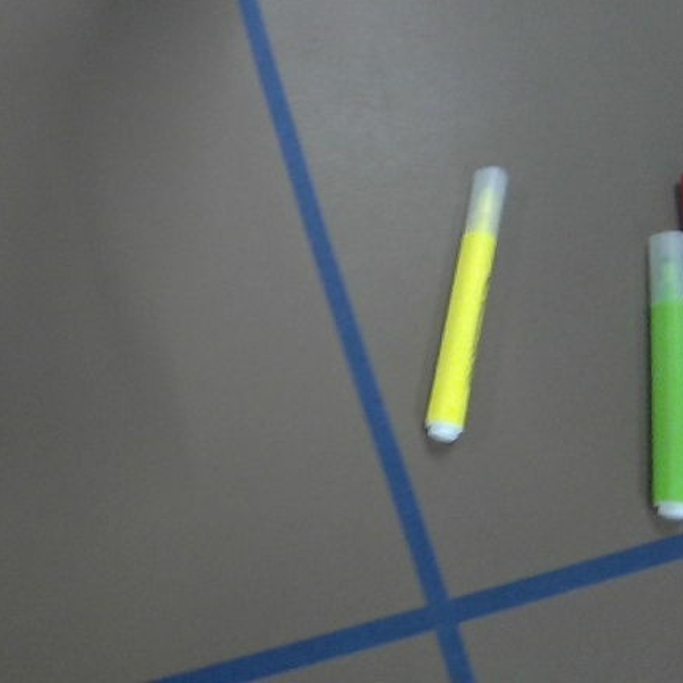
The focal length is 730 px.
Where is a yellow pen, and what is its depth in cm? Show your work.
Location: (461, 335)
Opposite edges: (441, 440), (494, 167)
Size in pixels = √((494 − 441)² + (440 − 167)²) = 278 px
True size ≈ 13.6 cm
Distance from the camera = focal length × true size / size in pixels = 730 × 13.6 / 278 = 35.7 cm
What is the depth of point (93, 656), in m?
0.29
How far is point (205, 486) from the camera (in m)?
0.31
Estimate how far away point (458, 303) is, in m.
0.33
